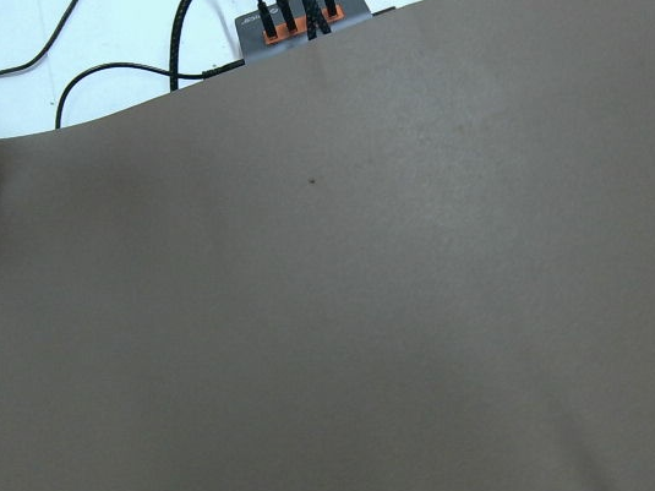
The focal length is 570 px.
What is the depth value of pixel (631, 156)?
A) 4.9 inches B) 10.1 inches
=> B
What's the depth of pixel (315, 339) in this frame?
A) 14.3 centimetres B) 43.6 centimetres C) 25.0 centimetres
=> C
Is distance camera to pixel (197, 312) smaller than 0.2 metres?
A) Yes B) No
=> B
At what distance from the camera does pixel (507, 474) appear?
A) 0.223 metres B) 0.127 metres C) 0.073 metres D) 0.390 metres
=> A
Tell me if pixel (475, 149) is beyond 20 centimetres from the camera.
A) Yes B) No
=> A
